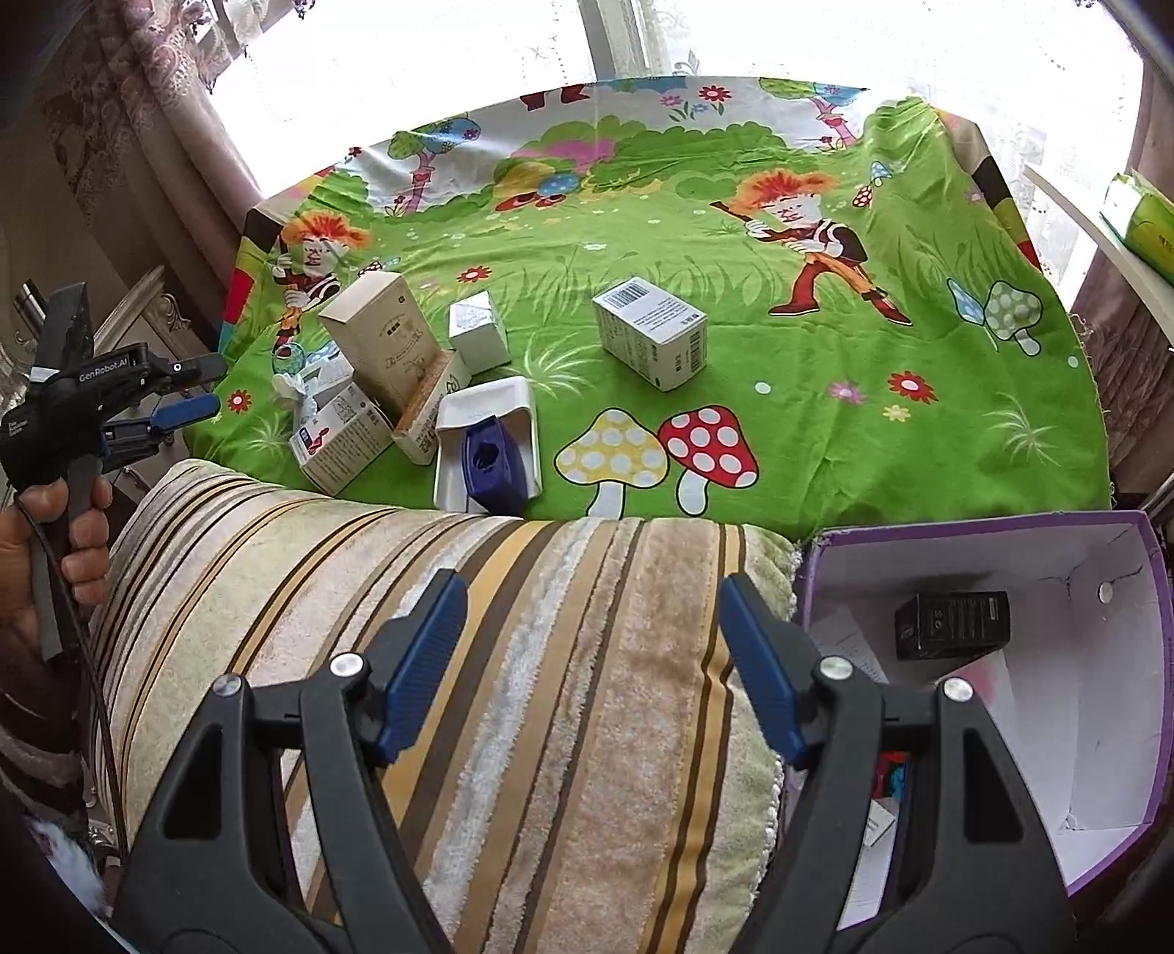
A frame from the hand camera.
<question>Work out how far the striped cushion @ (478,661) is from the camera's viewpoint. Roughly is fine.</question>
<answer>About 13 cm.</answer>
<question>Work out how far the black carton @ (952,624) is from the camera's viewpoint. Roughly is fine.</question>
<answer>About 21 cm.</answer>
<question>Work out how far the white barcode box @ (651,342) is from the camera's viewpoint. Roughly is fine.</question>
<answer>About 25 cm.</answer>
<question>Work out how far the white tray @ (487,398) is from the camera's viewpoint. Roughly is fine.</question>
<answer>About 27 cm.</answer>
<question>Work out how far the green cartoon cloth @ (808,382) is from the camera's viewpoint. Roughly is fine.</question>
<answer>About 26 cm.</answer>
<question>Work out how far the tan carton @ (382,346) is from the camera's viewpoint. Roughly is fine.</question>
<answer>About 26 cm.</answer>
